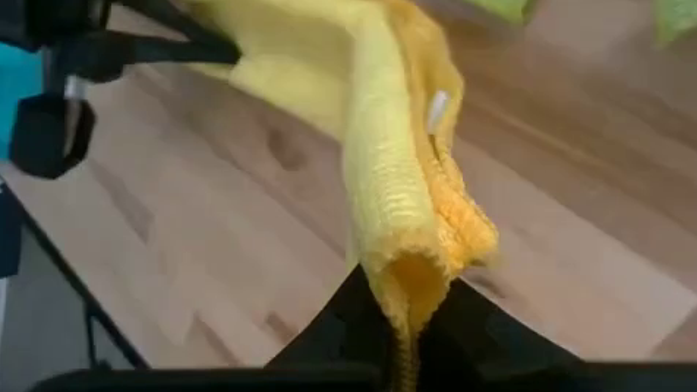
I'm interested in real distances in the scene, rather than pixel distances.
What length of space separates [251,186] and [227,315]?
99mm

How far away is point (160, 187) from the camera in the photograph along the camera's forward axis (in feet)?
1.17

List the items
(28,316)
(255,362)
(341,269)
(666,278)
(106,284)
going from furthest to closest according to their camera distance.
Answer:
1. (28,316)
2. (106,284)
3. (255,362)
4. (341,269)
5. (666,278)

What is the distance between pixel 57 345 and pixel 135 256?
2.68 meters

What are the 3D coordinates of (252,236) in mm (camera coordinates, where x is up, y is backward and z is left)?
(-26, -309, 62)

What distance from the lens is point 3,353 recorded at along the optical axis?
304.2cm

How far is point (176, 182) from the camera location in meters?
0.34

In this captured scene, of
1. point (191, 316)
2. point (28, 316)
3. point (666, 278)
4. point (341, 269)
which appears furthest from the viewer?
point (28, 316)

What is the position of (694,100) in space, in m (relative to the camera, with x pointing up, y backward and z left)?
(0.035, -0.171, -0.127)

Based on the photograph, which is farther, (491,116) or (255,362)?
(255,362)

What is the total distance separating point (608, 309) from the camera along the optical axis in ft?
0.65

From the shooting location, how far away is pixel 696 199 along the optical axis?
17.6cm

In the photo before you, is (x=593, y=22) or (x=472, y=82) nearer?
(x=593, y=22)

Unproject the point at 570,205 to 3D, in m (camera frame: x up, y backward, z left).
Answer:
(-0.004, -0.199, -0.094)

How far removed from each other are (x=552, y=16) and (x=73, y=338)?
280.4 cm

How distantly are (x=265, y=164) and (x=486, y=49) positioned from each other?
0.483ft

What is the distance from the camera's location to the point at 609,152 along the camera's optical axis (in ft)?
0.62

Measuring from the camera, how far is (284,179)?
28.5cm

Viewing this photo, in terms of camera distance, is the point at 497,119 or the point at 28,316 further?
the point at 28,316

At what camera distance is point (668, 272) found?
184 mm

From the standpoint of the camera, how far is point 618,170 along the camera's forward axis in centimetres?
18.8

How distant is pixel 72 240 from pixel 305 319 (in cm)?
28.3

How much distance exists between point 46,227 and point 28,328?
9.359 feet
